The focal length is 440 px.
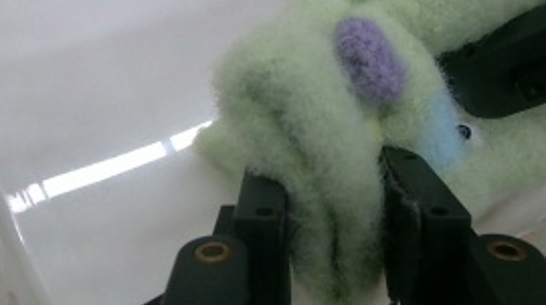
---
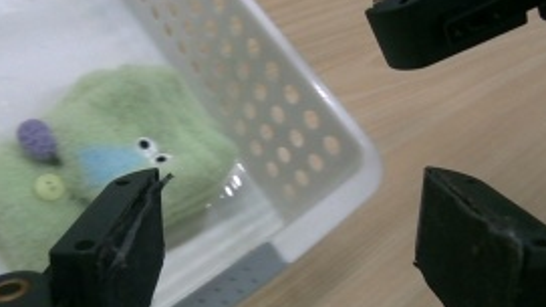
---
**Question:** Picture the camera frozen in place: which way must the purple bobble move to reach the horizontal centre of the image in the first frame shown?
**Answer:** Left.

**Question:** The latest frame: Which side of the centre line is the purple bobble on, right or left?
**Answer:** Left.

